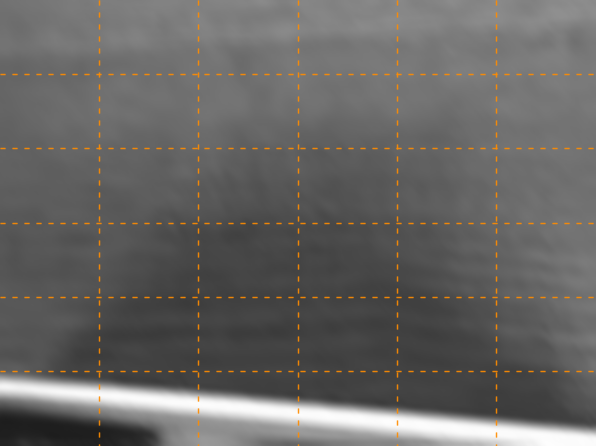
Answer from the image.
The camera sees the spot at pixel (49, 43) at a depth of 12.5 inches.
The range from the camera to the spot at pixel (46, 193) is 11.9 inches.
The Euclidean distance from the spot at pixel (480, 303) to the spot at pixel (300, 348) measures 2.0 inches.
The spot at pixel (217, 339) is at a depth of 11.2 inches.
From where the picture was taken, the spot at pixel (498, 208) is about 11.3 inches away.
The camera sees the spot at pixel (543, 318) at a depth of 10.9 inches.
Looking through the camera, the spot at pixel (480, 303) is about 11.0 inches away.
